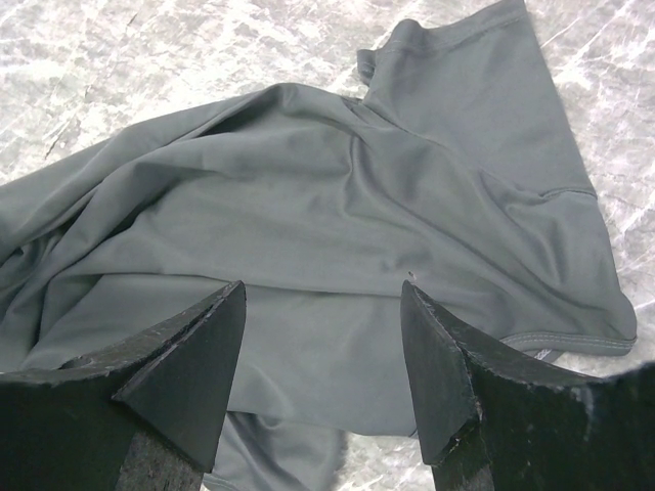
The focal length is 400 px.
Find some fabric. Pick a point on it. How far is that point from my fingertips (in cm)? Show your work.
Where the fingertips would meet: pixel (320, 293), depth ≈ 14.9 cm
Fabric: pixel (444, 181), depth ≈ 29.4 cm
Forward = object depth - fingertip depth = 29.4 - 14.9 = 14.5 cm
Right of the fingertips ≈ 8.5 cm
Down from the fingertips ≈ -6.4 cm
Total distance = √(forward² + right² + down²) = √(14.5² + 8.5² + (-6.4)²) = 18.0 cm
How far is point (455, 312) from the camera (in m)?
0.285
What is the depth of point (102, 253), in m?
0.302
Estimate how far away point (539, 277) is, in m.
0.275
